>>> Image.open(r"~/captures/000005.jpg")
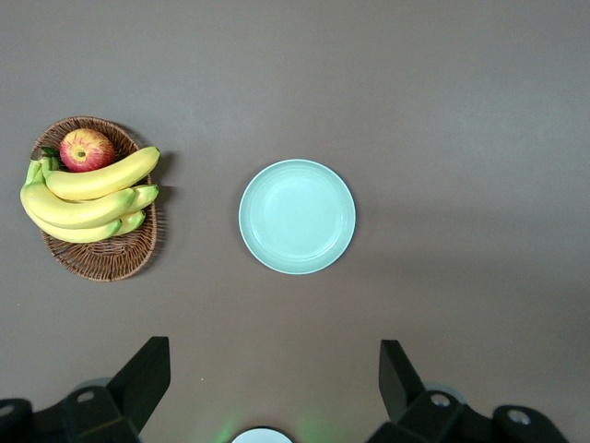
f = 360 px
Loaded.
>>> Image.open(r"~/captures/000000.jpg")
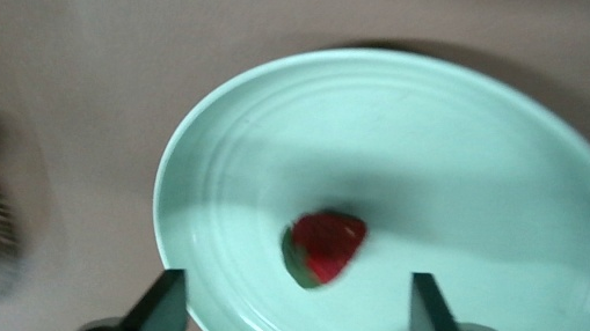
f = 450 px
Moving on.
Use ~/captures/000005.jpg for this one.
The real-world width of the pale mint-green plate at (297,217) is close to 20.0 centimeters.
